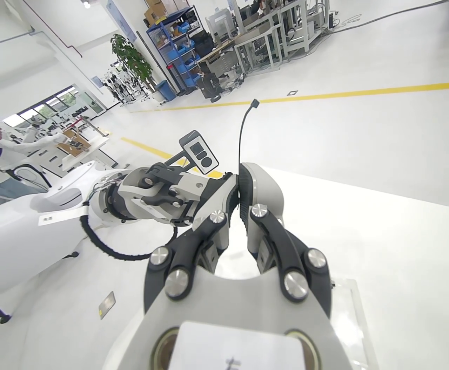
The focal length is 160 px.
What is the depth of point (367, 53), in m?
2.166
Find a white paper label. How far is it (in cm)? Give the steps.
Pixel: (203, 346)
Opposite edges: (175, 345), (301, 345)
Apparent span = 301 − 175 = 126 px
Physical span ≈ 3.6 cm
Depth = focal length × physical span / apparent span = 160 × 3.6 / 126 = 4.6 cm
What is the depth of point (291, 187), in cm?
43.7
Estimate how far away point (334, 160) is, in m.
1.304
